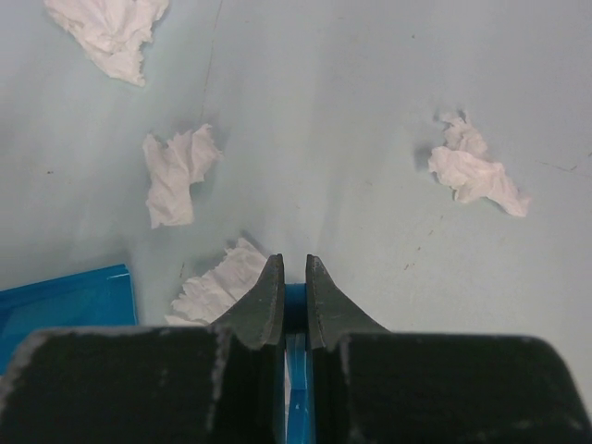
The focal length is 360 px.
* **estimated depth of the spot at (554, 129):** 0.28m
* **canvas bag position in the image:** no canvas bag in view
* **narrow blue handle pixel:** (296, 311)
* **closer to camera (the spot at (281, 37) vs the scrap seen at (218, 285)):** the scrap seen at (218, 285)
* **the spot at (247, 116) camera range:** 0.27m
